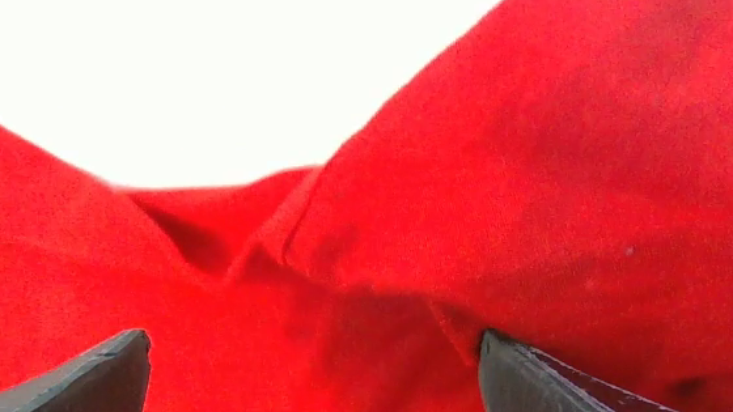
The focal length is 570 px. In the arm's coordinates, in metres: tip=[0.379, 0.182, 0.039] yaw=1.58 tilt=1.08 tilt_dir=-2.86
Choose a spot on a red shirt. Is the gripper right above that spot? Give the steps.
Red shirt: at (594, 194)
Where the gripper would land: (350, 344)
Error right in the picture ≈ 0.069 m
Error up in the picture ≈ 0.034 m
Picture right, in the arm's axes = (cos(yaw), sin(yaw)) = (cos(1.58), sin(1.58)) = (-0.009, 1.000)
Picture up, in the arm's axes = (-sin(yaw), cos(yaw)) = (-1.000, -0.009)
Move = error right × picture right + error up × picture up = 0.069 × (-0.009, 1.000) + 0.034 × (-1.000, -0.009) = (-0.035, 0.069) m
Goal = tip + move = (0.379, 0.182) + (-0.035, 0.069) = (0.344, 0.251) m
Length of the move = √((-0.035)² + 0.069²) = 0.077 m
Lined up (within 0.02 m)? 0.077 ≥ 0.02, so no
